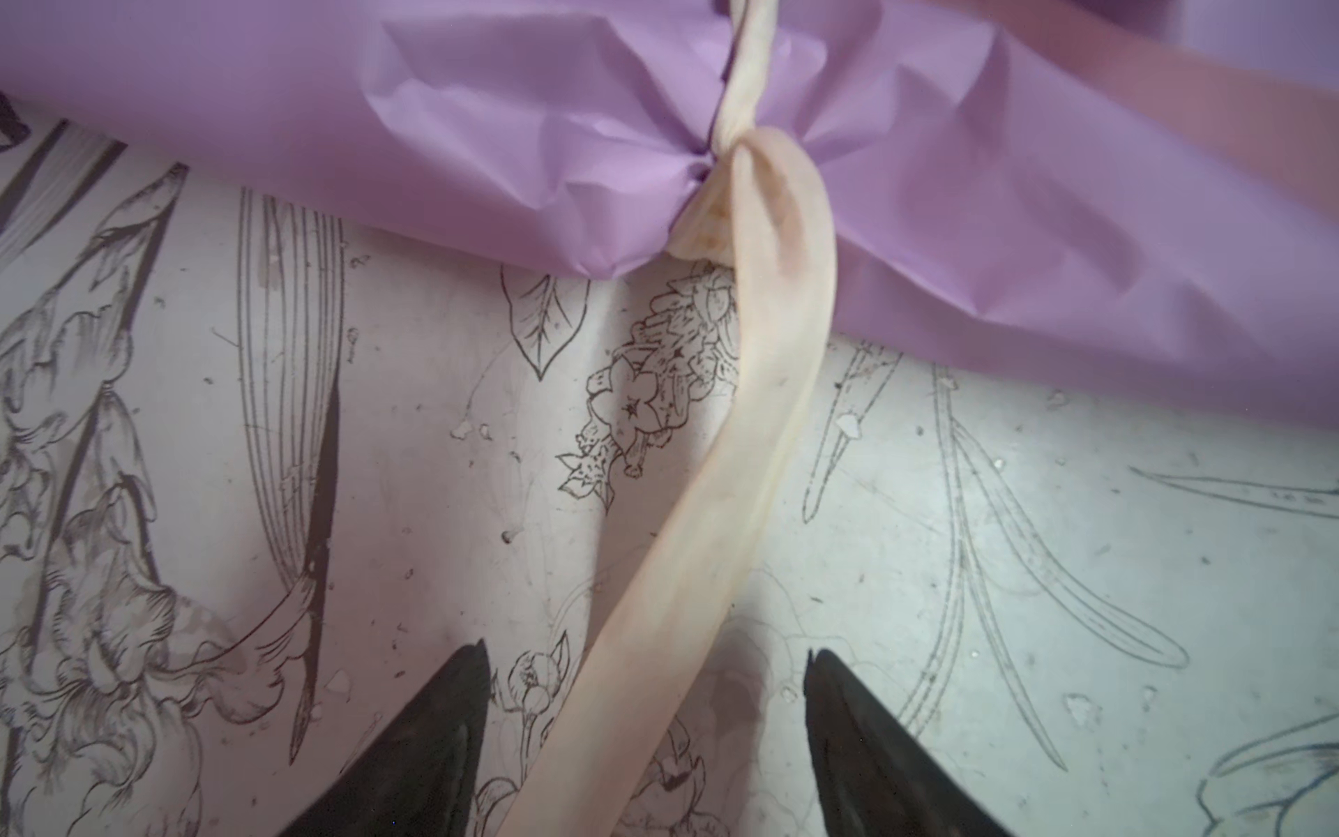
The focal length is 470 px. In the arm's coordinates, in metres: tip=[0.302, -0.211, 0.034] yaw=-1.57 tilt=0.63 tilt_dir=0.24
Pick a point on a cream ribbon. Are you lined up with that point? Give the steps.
Cream ribbon: pixel (755, 222)
Spot straight below the gripper: (655, 641)
Error right in the image ≈ 0.024 m
Error up in the image ≈ 0.077 m
Image right, in the arm's axes = (cos(yaw), sin(yaw)) = (cos(-1.57), sin(-1.57)) = (0.001, -1.000)
Image up, in the arm's axes = (-sin(yaw), cos(yaw)) = (1.000, 0.001)
Move = error right × image right + error up × image up = 0.024 × (0.001, -1.000) + 0.077 × (1.000, 0.001) = (0.077, -0.024) m
Target = tip + move = (0.302, -0.211) + (0.077, -0.024) = (0.379, -0.235) m
Length of the move = √(0.077² + (-0.024)²) = 0.081 m
Lined up (within 0.02 m)? 0.081 ≥ 0.02, so no
